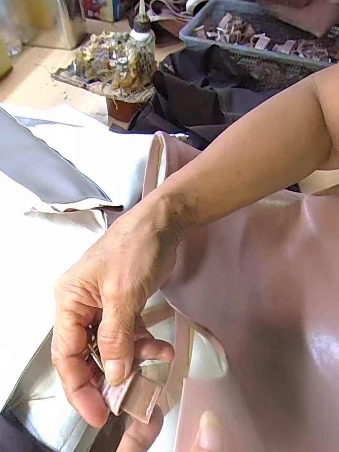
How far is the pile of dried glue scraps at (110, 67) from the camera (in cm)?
42.3
